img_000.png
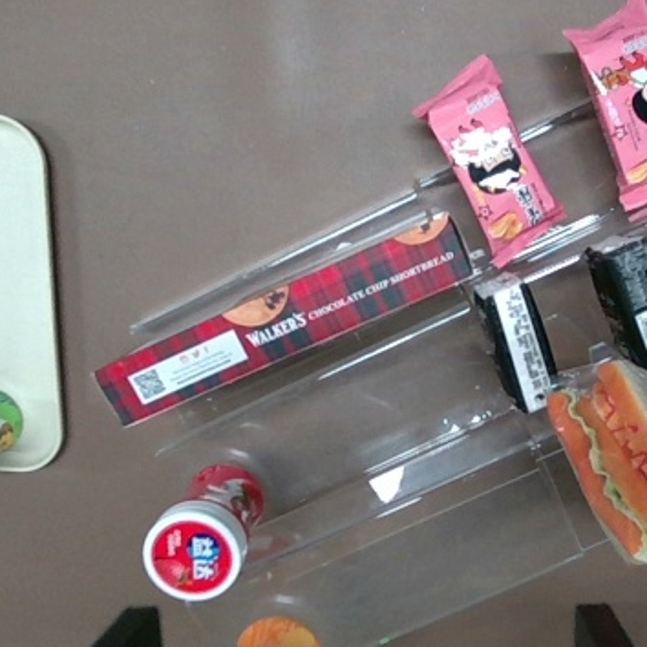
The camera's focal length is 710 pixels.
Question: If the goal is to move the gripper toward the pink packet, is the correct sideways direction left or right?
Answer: right

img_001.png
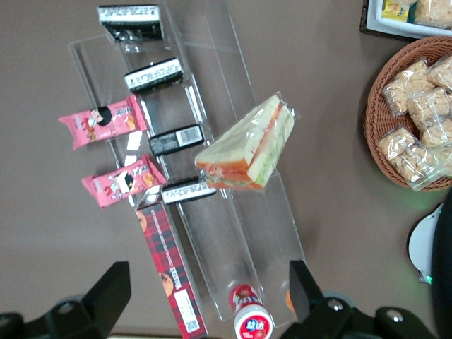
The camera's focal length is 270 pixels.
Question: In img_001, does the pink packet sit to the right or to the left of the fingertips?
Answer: left

